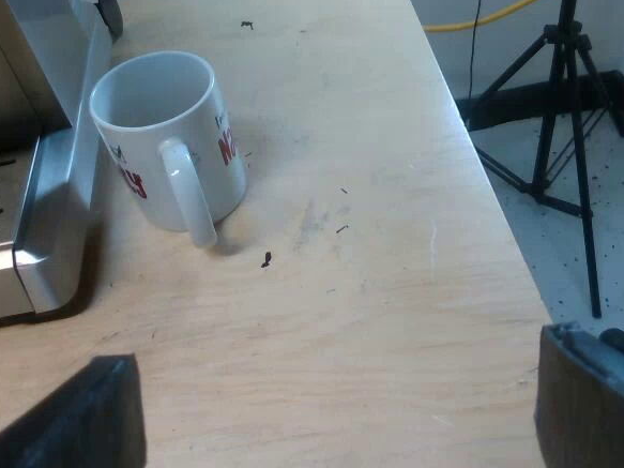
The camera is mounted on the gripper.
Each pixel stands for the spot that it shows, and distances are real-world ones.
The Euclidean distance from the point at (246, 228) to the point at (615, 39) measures 137 centimeters.
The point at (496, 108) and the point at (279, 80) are 115 centimeters apart.
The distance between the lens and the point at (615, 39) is 152 centimeters.
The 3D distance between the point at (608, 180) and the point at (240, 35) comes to 116 centimeters.
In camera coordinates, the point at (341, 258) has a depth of 43 centimeters.
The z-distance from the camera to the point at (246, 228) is 46 centimeters.
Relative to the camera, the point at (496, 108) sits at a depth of 161 centimeters.
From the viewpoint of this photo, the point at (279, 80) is 58 centimeters away.
